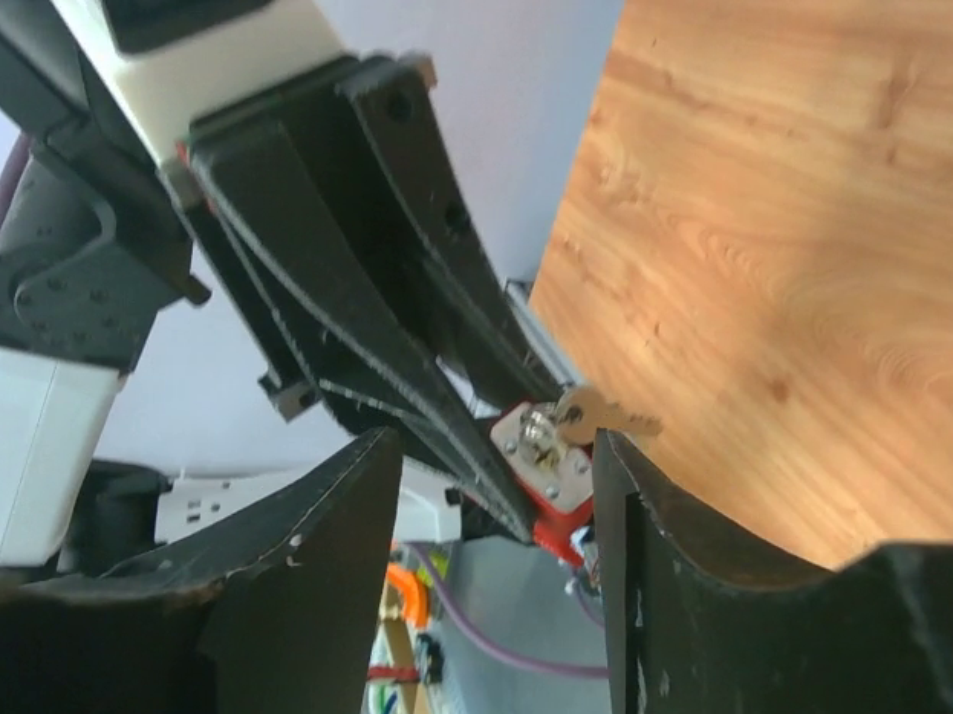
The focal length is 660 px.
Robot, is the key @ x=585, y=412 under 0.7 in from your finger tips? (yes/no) No.
